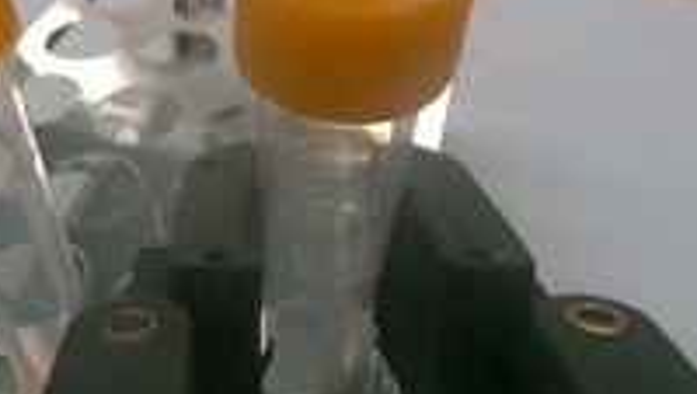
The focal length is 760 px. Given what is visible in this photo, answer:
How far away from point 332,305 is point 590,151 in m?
0.208

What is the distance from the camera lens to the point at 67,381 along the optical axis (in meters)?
0.061

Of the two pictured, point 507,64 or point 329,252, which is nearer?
point 329,252

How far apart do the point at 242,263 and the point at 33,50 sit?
121 millimetres

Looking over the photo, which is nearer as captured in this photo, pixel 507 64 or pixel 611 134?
pixel 611 134

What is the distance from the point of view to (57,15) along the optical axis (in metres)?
0.179

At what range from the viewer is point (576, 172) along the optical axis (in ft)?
0.880

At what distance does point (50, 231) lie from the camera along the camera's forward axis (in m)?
0.112

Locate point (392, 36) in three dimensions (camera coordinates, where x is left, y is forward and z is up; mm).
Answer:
(-3, 55, 11)

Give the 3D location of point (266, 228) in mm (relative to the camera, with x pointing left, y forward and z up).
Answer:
(9, 79, -3)

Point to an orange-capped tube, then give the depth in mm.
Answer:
(346, 130), 64 mm

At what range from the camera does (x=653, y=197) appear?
263 mm

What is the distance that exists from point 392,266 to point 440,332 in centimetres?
1.4

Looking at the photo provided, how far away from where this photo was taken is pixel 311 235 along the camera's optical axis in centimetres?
7.7

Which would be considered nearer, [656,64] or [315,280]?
[315,280]

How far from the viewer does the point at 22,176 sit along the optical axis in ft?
0.338

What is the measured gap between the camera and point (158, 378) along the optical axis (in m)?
0.062

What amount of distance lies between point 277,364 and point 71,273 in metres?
0.040
